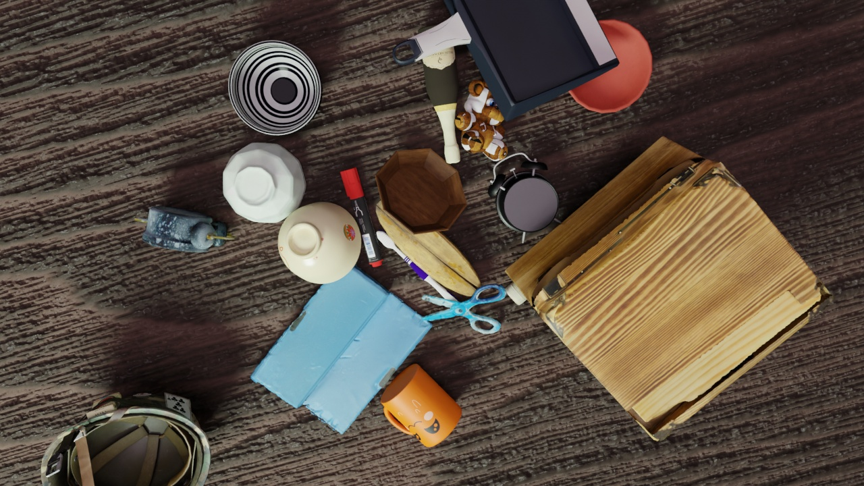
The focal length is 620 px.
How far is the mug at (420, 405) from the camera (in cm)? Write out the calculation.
Endpoints: (391, 380), (447, 436)
Actual span ≈ 11.9 cm
Span in the image = sqrt((447 - 391)^2 + (436 - 380)^2) = 79 px
Distance = focal length * actual span / span in the image = 620 * 11.9 / 79 = 93.4 cm
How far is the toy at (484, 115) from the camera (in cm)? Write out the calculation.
Endpoints: (471, 81), (497, 161)
Actual span ≈ 11.5 cm
Span in the image = sqrt((497 - 471)^2 + (161 - 81)^2) = 84 px
Distance = focal length * actual span / span in the image = 620 * 11.5 / 84 = 84.9 cm
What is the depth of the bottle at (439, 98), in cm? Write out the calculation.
Endpoints: (439, 52), (451, 164)
Actual span ≈ 15.5 cm
Span in the image = sqrt((451 - 439)^2 + (164 - 52)^2) = 113 px
Distance = focal length * actual span / span in the image = 620 * 15.5 / 113 = 85.0 cm
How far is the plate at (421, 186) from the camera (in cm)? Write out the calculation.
Endpoints: (378, 189), (463, 190)
Actual span ≈ 11.8 cm
Span in the image = sqrt((463 - 378)^2 + (190 - 189)^2) = 85 px
Distance = focal length * actual span / span in the image = 620 * 11.8 / 85 = 86.1 cm
